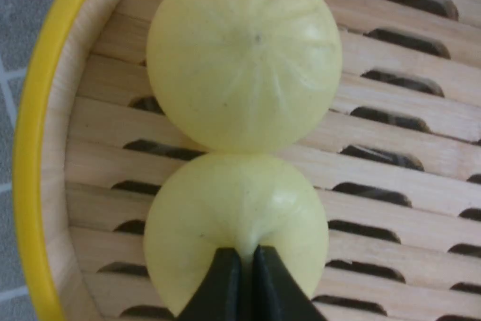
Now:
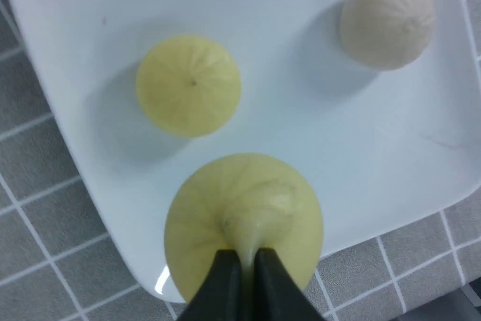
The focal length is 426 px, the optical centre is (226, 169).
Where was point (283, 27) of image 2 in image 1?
out of view
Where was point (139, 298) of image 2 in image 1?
out of view
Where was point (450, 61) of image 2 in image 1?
out of view
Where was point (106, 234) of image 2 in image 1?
out of view
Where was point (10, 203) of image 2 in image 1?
out of view
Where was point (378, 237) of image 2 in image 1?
out of view
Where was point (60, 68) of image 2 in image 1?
out of view
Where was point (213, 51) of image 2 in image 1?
out of view
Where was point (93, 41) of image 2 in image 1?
out of view
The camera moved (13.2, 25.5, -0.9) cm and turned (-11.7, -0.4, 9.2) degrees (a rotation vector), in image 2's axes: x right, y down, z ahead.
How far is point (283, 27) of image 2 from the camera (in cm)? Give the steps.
Same point in image 1: out of view, so can't triangulate
Depth: about 24.8 cm
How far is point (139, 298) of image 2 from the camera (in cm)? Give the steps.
Same point in image 1: out of view, so can't triangulate
Depth: about 26.4 cm
